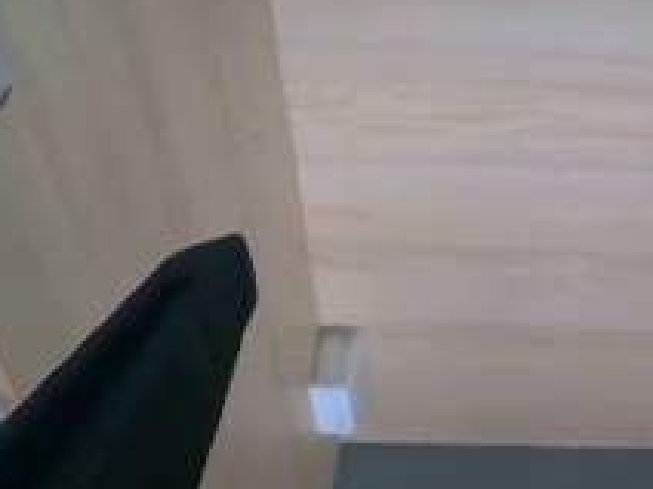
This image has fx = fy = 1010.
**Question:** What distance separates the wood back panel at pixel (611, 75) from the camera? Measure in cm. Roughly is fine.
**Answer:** 89

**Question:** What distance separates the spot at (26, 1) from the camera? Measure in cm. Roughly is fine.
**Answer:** 49

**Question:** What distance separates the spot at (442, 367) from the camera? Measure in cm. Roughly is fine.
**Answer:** 117

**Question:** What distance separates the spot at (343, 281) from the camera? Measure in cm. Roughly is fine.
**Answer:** 110

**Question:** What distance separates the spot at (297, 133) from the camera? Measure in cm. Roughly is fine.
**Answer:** 97

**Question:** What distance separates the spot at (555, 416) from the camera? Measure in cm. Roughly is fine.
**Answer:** 121

